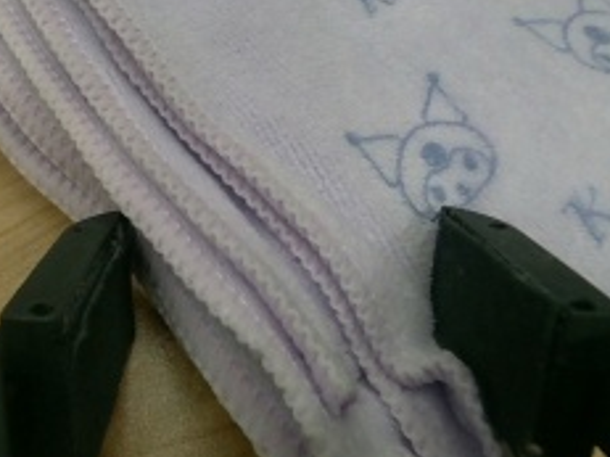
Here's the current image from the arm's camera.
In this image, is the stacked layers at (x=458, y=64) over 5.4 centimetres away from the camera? Yes
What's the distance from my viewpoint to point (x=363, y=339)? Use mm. About 83 millimetres
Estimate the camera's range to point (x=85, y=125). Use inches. About 3.5 inches
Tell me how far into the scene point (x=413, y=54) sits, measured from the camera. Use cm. About 10.3 centimetres
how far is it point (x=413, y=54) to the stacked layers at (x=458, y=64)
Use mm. About 8 millimetres
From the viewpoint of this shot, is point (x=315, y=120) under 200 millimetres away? Yes
